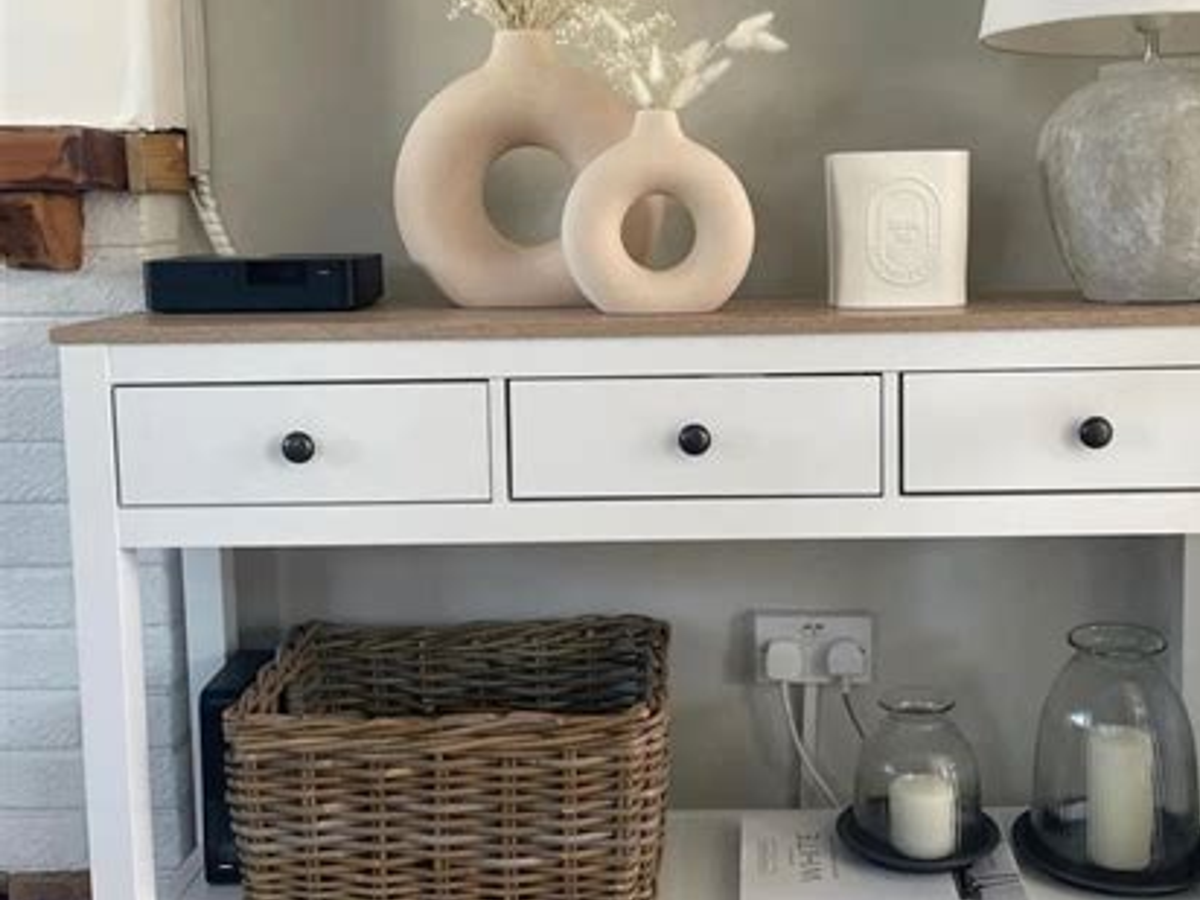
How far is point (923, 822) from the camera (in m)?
1.641
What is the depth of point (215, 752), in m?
1.704
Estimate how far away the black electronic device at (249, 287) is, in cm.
157.8
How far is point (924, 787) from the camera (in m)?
1.677
